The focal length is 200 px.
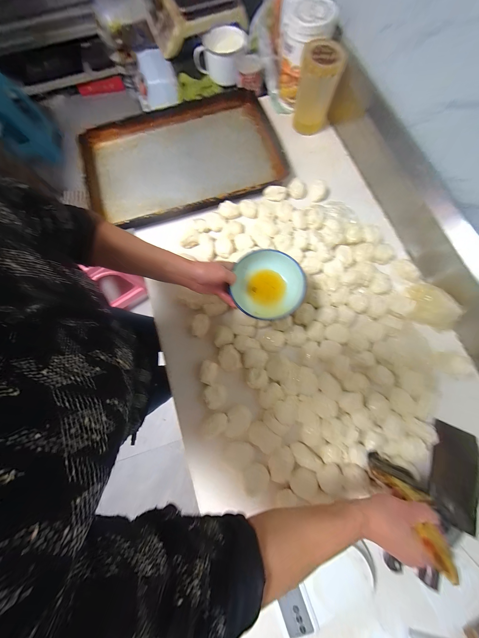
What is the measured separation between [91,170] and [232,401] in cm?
88.8

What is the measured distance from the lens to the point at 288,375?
0.490 meters

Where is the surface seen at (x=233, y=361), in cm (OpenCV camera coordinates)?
(-1.4, 10.9, 51.2)

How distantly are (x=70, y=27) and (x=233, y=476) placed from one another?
9.326 ft

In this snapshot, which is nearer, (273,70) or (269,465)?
(269,465)

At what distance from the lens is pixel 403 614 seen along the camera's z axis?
38.7 centimetres

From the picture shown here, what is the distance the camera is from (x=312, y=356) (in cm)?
50.3

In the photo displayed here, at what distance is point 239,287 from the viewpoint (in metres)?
0.481

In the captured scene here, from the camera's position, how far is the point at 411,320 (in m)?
0.506

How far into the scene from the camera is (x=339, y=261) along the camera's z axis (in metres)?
0.567

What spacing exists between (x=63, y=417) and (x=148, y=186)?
29.57 inches

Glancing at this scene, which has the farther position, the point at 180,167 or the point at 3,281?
the point at 180,167

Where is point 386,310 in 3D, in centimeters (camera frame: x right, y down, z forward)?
(38.2, -2.3, 52.5)

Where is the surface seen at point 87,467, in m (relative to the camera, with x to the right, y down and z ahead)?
(-0.113, 0.110, 0.150)

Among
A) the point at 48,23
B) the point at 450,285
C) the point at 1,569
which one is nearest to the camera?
the point at 1,569

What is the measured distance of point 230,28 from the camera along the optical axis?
26.79 inches

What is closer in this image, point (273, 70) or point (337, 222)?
point (337, 222)

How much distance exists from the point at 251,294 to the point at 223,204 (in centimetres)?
32.3

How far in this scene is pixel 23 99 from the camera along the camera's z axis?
1.553 metres

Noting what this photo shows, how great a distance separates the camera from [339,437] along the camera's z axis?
0.451 meters

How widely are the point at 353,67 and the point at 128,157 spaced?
2.292 feet

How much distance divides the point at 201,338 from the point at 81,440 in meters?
0.368

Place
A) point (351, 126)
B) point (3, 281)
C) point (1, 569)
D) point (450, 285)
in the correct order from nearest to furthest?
point (1, 569)
point (3, 281)
point (450, 285)
point (351, 126)
